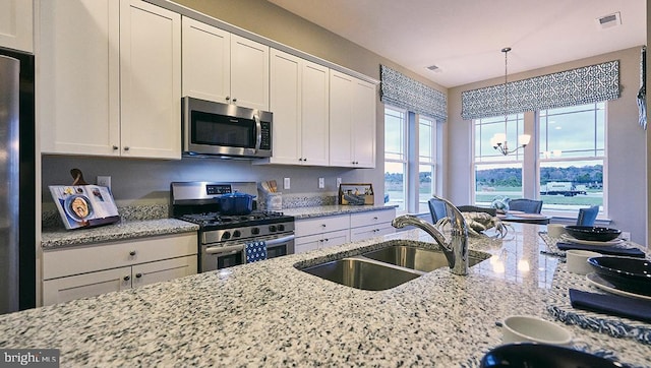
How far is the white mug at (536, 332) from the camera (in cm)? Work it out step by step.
Endpoints: (501, 331), (572, 334)
Physical size ≈ 13.4 cm
Size in the image = √((572 - 501)² + (334 - 331)²) = 71 px
Focal length ≈ 320 px
Depth = focal length × physical size / size in the image = 320 × 13.4 / 71 = 60.4 cm
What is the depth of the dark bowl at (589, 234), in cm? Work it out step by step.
Endpoints: (565, 231), (621, 234)
Physical size ≈ 25.4 cm
Size in the image = √((621 - 565)² + (234 - 231)²) = 56 px
Depth = focal length × physical size / size in the image = 320 × 25.4 / 56 = 145.1 cm
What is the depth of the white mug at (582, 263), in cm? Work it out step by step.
Endpoints: (565, 255), (601, 255)
Physical size ≈ 11.9 cm
Size in the image = 601 - 565 = 36 px
Depth = focal length × physical size / size in the image = 320 × 11.9 / 36 = 105.8 cm
